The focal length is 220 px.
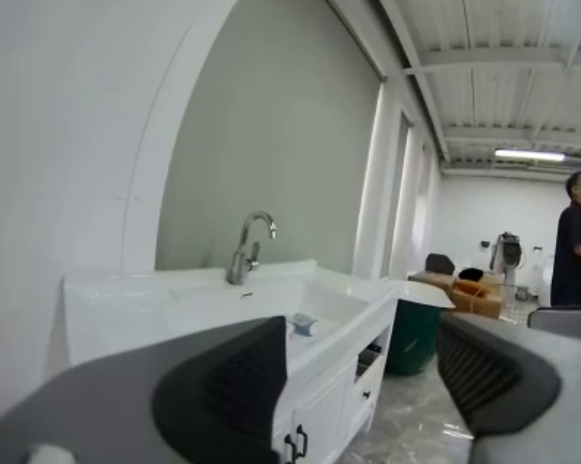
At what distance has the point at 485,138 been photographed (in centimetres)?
220.1

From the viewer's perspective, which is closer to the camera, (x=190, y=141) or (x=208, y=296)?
(x=208, y=296)

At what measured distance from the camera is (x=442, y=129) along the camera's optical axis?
258.2cm

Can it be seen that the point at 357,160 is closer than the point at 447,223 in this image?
Yes

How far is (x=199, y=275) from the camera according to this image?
0.730 meters

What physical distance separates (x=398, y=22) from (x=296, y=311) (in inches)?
82.38

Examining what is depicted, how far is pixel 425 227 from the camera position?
3059 mm

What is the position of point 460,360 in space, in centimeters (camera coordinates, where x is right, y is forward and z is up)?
(5.8, 6.0, -5.0)

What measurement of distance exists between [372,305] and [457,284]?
2.079 meters

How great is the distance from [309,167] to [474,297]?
6.936 ft

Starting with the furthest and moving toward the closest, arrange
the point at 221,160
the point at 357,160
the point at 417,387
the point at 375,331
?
the point at 357,160
the point at 417,387
the point at 221,160
the point at 375,331

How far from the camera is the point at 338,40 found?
121.1cm

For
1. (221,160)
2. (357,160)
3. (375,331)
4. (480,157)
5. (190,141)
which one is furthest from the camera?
(480,157)

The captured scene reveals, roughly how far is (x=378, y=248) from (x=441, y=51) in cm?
201.5

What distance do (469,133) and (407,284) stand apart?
254.6 cm

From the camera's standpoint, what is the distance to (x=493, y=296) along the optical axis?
165.9 cm

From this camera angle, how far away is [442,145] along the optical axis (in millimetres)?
2817

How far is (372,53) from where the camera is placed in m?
1.448

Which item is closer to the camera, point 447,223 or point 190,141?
point 190,141

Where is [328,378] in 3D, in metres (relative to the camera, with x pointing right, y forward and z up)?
(0.072, 0.485, -0.355)

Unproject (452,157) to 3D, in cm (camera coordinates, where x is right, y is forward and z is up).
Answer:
(292.5, 316.0, 138.1)

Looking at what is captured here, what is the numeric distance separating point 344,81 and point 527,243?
427.3cm

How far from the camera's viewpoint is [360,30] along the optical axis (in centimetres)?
123.4
